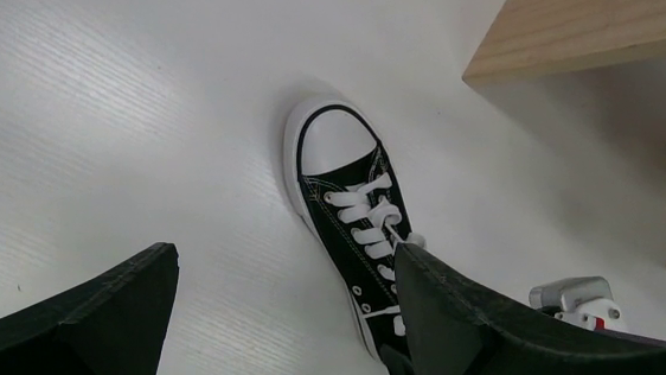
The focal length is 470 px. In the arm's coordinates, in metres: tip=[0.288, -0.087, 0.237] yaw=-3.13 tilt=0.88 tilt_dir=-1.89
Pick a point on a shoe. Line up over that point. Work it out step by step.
Shoe: at (343, 188)
Going straight down, the gripper lands at: (191, 202)
Gap right in the image ≈ 0.108 m
Gap up in the image ≈ 0.011 m
Image right, in the arm's axes = (cos(yaw), sin(yaw)) = (cos(-3.13), sin(-3.13)) = (-1.000, -0.012)
Image up, in the arm's axes = (-sin(yaw), cos(yaw)) = (0.012, -1.000)
Move = gap right · image right + gap up · image up = 0.108 · (-1.000, -0.012) + 0.011 · (0.012, -1.000) = (-0.108, -0.012) m
Target = tip + move = (0.288, -0.087) + (-0.108, -0.012) = (0.180, -0.099) m
Length of the move = √((-0.108)² + (-0.012)²) = 0.109 m
Lined up before the move (within 0.02 m)? 0.109 ≥ 0.02, so no
